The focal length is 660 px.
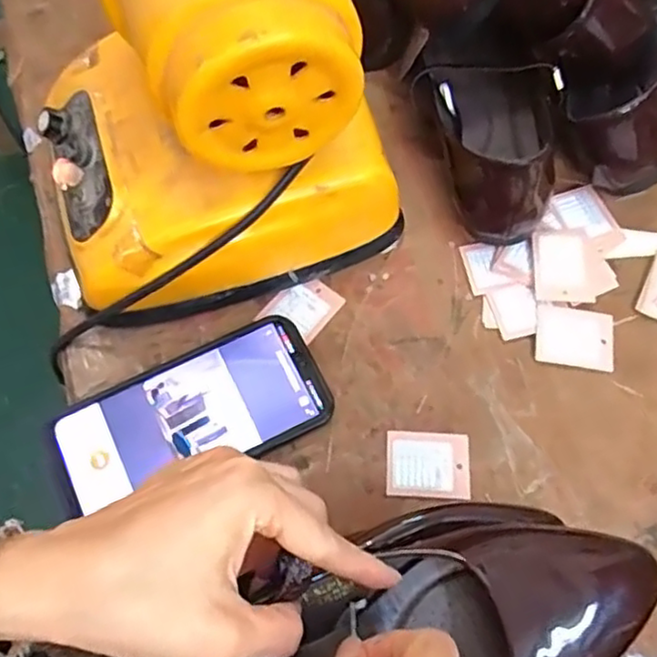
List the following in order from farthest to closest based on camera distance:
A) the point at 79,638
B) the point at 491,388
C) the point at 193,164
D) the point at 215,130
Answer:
the point at 491,388
the point at 193,164
the point at 215,130
the point at 79,638

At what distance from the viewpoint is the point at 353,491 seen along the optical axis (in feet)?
1.28

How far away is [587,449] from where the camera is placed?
403 millimetres

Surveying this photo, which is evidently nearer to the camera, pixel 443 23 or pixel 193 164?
pixel 193 164

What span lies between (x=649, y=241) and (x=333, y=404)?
0.810 ft

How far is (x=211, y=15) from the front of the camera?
28.1 centimetres

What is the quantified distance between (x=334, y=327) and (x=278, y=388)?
5.8 centimetres

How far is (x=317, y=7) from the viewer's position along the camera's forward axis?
289 millimetres

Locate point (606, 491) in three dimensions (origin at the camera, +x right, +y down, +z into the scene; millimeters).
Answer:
(167, 98, 393)

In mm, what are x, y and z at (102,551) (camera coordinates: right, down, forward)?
(-80, 79, 233)

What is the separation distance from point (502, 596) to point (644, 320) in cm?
23.4

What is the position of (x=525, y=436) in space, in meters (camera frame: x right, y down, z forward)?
(0.122, 0.067, 0.405)

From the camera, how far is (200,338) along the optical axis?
0.43 metres

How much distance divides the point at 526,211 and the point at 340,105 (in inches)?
6.65

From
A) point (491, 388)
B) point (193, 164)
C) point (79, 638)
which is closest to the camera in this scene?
point (79, 638)

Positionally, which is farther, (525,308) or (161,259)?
(525,308)

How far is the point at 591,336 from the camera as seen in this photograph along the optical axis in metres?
0.43

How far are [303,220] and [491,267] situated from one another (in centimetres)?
14.0

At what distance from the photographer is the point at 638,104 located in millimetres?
405

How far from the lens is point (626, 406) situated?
41.4cm

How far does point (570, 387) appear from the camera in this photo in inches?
16.41

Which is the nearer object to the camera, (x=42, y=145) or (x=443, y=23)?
(x=443, y=23)

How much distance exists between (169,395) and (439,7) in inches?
11.49
